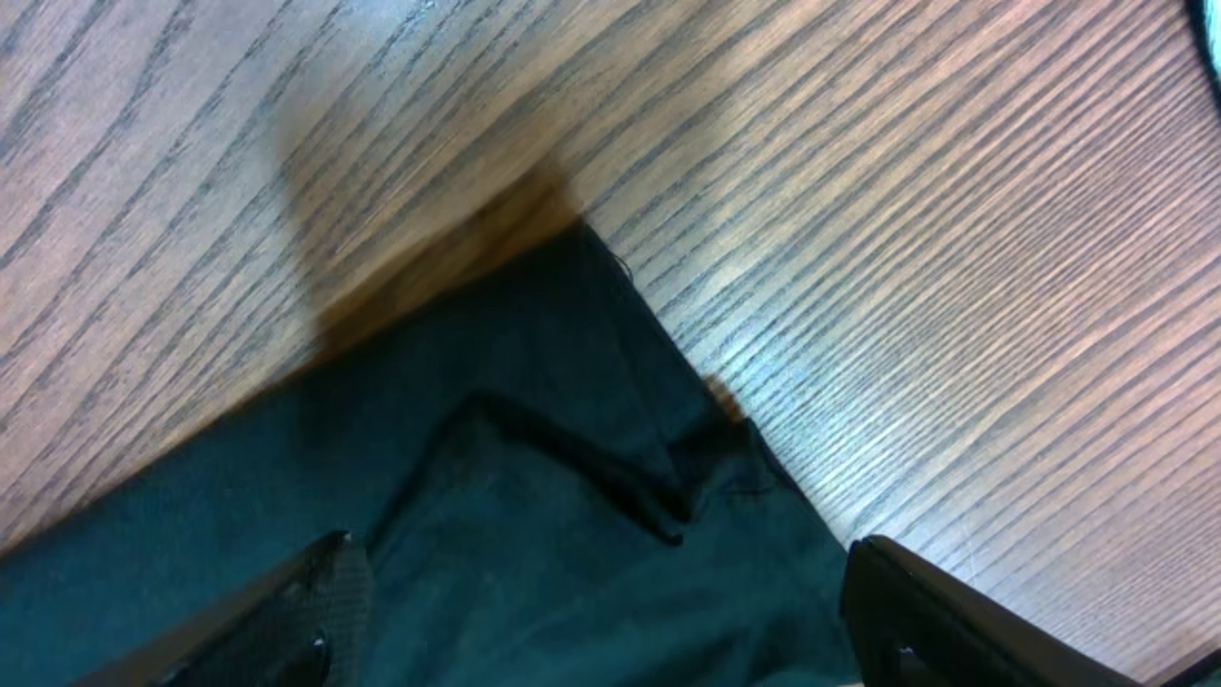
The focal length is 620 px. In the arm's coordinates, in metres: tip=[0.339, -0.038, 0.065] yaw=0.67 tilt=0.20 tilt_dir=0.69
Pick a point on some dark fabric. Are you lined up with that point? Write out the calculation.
Dark fabric: pixel (603, 550)
Spot straight below the gripper: (552, 370)
Offset right in the picture ≈ 0.012 m
Offset up in the picture ≈ -0.058 m
Picture right, in the arm's axes = (cos(yaw), sin(yaw)) = (cos(0.67), sin(0.67)) = (0.784, 0.621)
Picture up, in the arm's axes = (-sin(yaw), cos(yaw)) = (-0.621, 0.784)
Move = offset right × picture right + offset up × picture up = 0.012 × (0.784, 0.621) + (-0.058) × (-0.621, 0.784) = (0.045, -0.038) m
Goal = tip + move = (0.339, -0.038) + (0.045, -0.038) = (0.384, -0.076) m
Length of the move = √(0.045² + (-0.038)²) = 0.059 m
Lined up (within 0.02 m)? 0.059 ≥ 0.02, so no
